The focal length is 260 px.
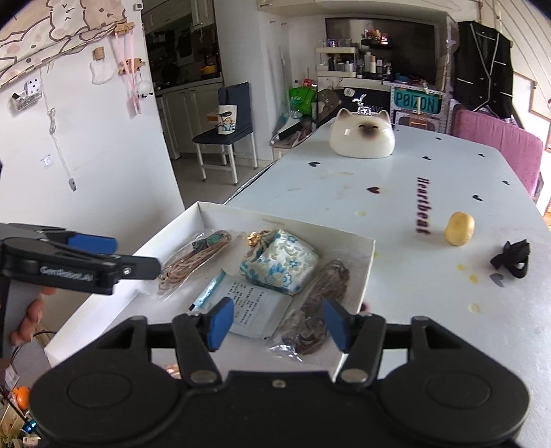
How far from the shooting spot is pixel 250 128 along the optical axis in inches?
82.23

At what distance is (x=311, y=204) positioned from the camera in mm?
452

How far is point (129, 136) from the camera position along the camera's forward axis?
103.5 cm

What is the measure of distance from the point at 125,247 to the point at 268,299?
121.8 cm

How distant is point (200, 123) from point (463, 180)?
97.78 inches

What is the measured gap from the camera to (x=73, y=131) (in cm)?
75.0

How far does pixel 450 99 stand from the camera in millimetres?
1282

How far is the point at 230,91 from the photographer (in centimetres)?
168.1

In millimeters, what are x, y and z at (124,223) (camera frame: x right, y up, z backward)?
(-811, 83, -1153)

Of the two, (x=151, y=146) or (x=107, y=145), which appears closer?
(x=107, y=145)

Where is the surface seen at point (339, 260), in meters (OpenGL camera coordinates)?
(0.073, -0.026, -0.313)

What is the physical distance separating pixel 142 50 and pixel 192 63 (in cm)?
192.1

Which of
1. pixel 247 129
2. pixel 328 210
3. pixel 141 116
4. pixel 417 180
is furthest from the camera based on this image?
pixel 247 129

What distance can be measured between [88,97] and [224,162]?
1709mm

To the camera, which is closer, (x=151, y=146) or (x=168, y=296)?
(x=168, y=296)

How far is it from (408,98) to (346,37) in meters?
0.845

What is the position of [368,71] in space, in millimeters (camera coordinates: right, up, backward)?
(659, 1256, -1543)

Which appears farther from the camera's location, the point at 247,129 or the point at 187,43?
the point at 187,43

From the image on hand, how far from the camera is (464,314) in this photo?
0.802 ft

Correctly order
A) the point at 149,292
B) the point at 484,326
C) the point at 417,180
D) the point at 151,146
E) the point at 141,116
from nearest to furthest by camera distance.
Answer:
1. the point at 484,326
2. the point at 149,292
3. the point at 417,180
4. the point at 141,116
5. the point at 151,146

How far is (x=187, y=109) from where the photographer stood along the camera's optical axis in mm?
2317

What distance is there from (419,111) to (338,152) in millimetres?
1373

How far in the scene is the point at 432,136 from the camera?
0.766 meters
